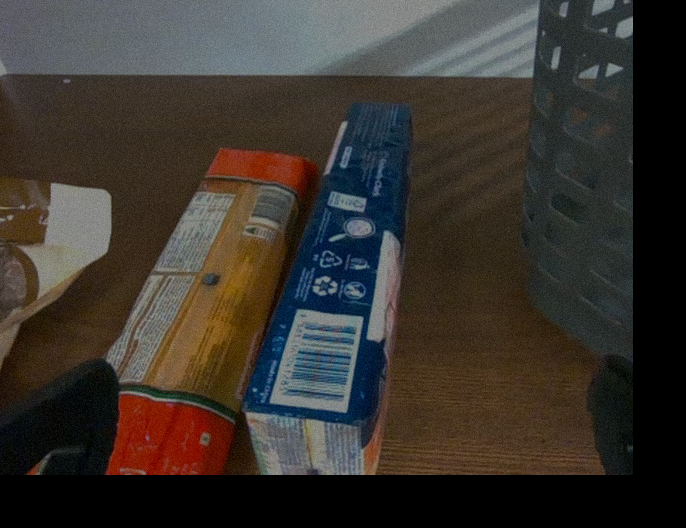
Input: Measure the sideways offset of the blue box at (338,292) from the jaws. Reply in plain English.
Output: Seen from the wrist camera, the blue box at (338,292) is offset from the fingertips by 1.4 cm left.
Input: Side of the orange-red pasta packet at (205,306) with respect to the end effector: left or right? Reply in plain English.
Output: To bring the tool in line with the orange-red pasta packet at (205,306), nudge it left.
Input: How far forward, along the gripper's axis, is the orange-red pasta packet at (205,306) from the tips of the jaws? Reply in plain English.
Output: The along-axis distance from the fingertips to the orange-red pasta packet at (205,306) works out to 14.6 cm.
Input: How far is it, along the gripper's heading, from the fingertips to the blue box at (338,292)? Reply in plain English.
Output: For the fingertips to be even with the blue box at (338,292), the arm must advance 11.2 cm.
